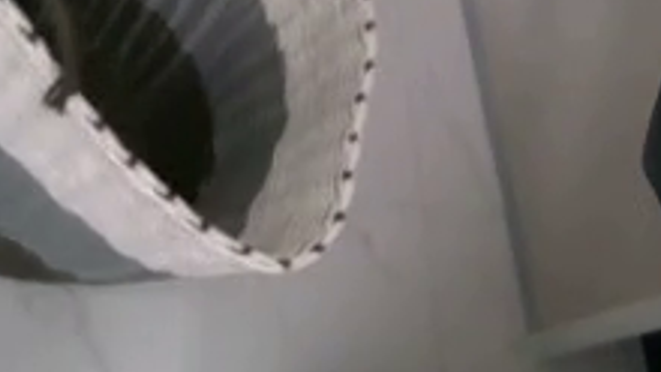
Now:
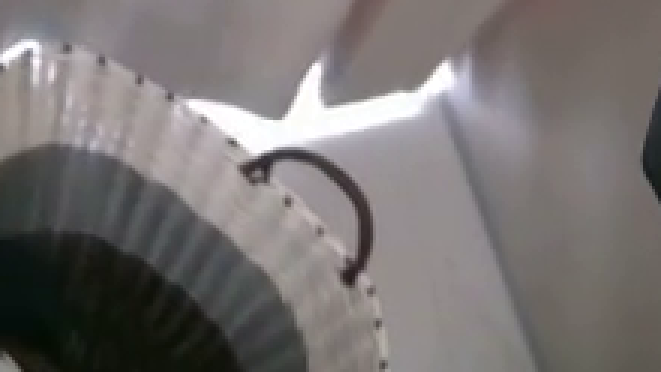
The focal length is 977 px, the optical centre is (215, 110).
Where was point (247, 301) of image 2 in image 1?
[231, 24]
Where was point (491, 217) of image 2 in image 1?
[478, 37]
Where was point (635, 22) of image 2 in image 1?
out of view
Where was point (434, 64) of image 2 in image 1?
out of view
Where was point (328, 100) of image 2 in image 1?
out of view
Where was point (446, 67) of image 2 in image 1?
out of view
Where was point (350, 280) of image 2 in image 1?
out of view
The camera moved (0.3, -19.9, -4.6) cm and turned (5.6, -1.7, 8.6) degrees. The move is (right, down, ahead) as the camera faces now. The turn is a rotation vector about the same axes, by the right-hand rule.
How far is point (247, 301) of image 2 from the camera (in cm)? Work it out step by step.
In image 1: (231, 24)
Lens distortion: small
With the camera's turn undone = (231, 24) rotated by (-5.6, 1.7, -8.6) degrees = (254, 116)
Disparity in y = 116 − 301 = -185 px
Pixels from centre = 116 − 110 = 6 px
Depth = (focal length × move down − pixels from centre × move ahead) ÷ disparity = (977 × (-19.9) − 6 × (-4.6)) ÷ (-185) = (-19442.3 − (-27.6)) ÷ (-185) = -19414.7 ÷ (-185) = 104.9 cm
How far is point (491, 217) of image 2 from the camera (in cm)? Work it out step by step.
In image 1: (478, 37)
Lens distortion: small
With the camera's turn undone = (478, 37) rotated by (-5.6, 1.7, -8.6) degrees = (501, 91)
Disparity in y = 91 − 217 = -126 px
Pixels from centre = 91 − 110 = -19 px
Depth = (focal length × move down − pixels from centre × move ahead) ÷ disparity = (977 × (-19.9) − (-19) × (-4.6)) ÷ (-126) = (-19442.3 − 87.4) ÷ (-126) = -19529.7 ÷ (-126) = 155.0 cm
